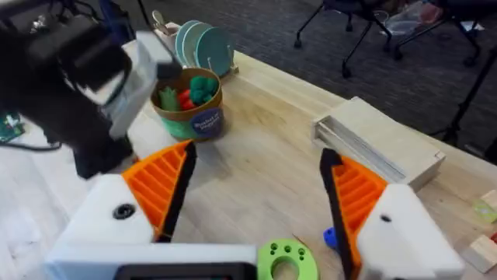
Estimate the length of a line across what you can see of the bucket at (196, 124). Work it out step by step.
Real size: about 13.1 cm
Edges: (153, 104), (221, 104)
Size in the image = 221 - 153 = 68 px
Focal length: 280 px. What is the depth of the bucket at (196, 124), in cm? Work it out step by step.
Distance = focal length * real size / size in the image = 280 * 13.1 / 68 = 53.9 cm
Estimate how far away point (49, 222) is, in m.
0.484
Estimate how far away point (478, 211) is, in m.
0.416
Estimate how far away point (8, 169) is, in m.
0.579
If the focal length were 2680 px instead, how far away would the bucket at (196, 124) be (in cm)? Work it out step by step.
Distance = focal length * real size / size in the image = 2680 * 13.1 / 68 = 516.3 cm
